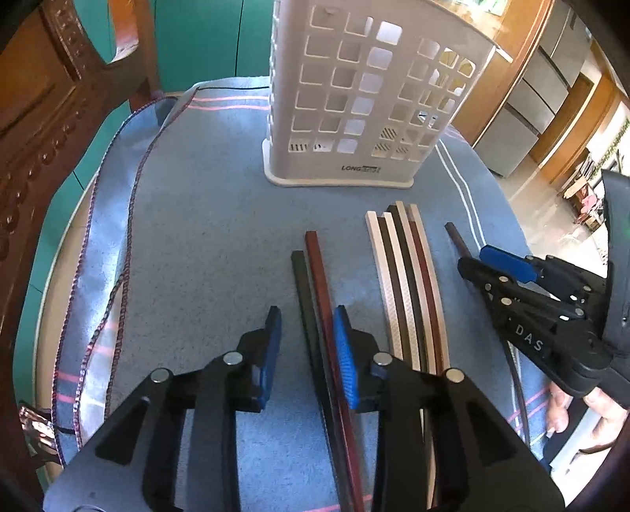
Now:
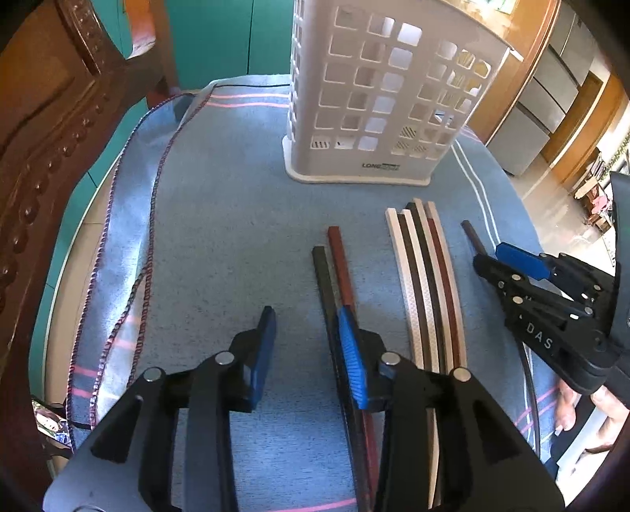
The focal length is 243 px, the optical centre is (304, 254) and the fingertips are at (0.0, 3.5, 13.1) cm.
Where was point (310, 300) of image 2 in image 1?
[288, 306]
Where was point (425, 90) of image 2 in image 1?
[406, 90]
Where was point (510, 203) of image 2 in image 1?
[496, 204]
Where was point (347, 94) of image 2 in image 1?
[324, 95]
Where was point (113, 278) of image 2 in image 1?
[93, 284]
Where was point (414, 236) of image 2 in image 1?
[394, 239]
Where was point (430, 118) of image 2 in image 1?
[411, 119]
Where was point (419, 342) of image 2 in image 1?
[399, 346]
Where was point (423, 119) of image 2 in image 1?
[404, 120]
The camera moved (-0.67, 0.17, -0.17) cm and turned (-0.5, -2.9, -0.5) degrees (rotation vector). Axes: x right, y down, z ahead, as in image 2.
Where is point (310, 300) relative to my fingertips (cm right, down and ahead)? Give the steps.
In image 1: (288, 306)
Lens distortion: too large to triangulate
Estimated depth ≈ 13.4 cm
Right of the camera = (x − centre x) × depth / focal length = (310 − 304) × 13.4 / 243 = 0.3 cm
Down from the camera = (y − centre y) × depth / focal length = (300 − 254) × 13.4 / 243 = 2.5 cm
From the fingertips = (right, down, depth) − fingertips = (0.3, 2.5, 13.4) − (0.0, 3.5, 13.1) = (0.3, -1.0, 0.3) cm
Would the fingertips close on that exact spot? maybe
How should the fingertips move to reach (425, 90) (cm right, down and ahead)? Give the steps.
In image 1: (406, 90)
Lens distortion: too large to triangulate
Estimated depth ≈ 11.4 cm
Right of the camera ≈ 7.7 cm
Down from the camera ≈ -10.4 cm
From the fingertips = (right, down, depth) − fingertips = (7.7, -10.4, 11.4) − (0.0, 3.5, 13.1) = (7.7, -13.9, -1.7) cm
Would the fingertips close on that exact spot? no
